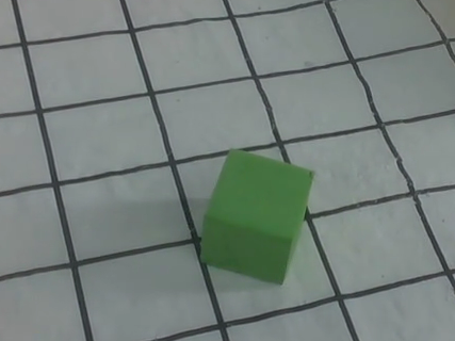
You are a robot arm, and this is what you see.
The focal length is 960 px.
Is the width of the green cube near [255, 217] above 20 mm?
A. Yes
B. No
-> A.
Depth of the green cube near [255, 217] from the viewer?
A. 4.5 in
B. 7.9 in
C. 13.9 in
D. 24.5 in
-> C.
